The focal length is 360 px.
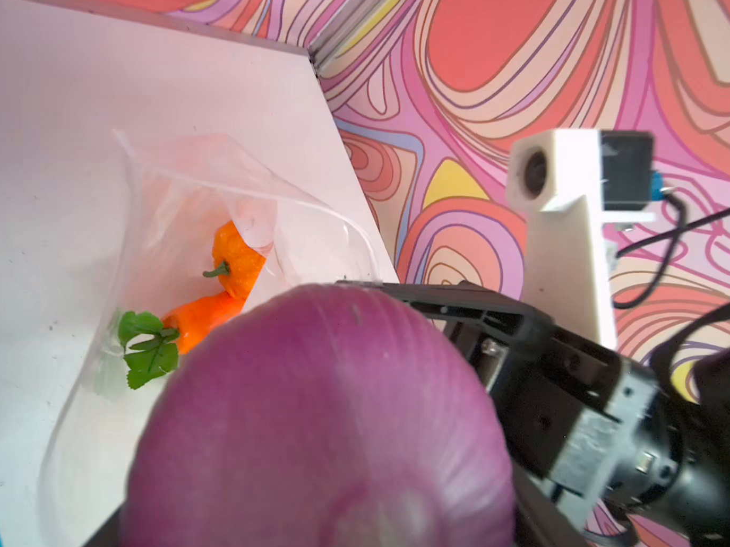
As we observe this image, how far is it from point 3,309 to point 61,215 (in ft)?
0.282

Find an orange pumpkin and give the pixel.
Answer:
[237, 265]

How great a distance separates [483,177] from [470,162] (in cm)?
3.1

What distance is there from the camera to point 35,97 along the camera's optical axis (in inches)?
11.77

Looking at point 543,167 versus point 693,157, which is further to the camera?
point 693,157

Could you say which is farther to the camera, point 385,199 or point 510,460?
point 385,199

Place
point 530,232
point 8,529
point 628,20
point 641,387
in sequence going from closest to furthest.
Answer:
point 641,387, point 530,232, point 8,529, point 628,20

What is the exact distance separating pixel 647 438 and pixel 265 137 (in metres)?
0.498

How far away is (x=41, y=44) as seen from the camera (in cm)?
31.3

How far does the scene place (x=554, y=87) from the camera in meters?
0.500

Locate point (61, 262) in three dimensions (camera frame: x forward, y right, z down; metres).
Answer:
(0.286, -0.264, -0.009)

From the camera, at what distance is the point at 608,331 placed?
0.150 m

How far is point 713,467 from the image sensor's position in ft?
0.552

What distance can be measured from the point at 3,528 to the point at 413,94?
679 mm

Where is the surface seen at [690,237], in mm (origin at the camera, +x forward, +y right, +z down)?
(474, 396, -42)

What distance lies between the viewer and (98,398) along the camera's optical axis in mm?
285

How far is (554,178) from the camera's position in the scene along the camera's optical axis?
5.99 inches

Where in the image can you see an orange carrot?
(206, 317)

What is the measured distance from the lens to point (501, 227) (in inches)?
23.19
